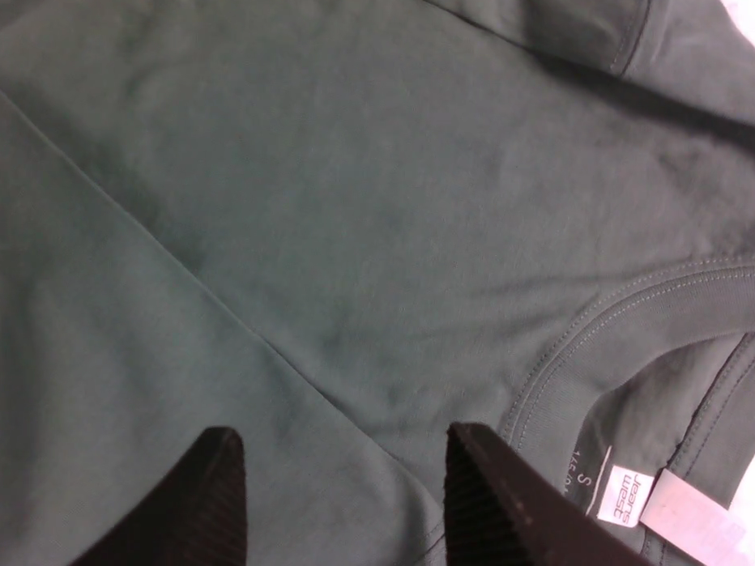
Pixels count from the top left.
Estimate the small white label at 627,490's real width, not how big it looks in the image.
1.5 cm, roughly.

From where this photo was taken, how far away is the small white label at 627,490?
The small white label at 627,490 sits about 25.5 cm away.

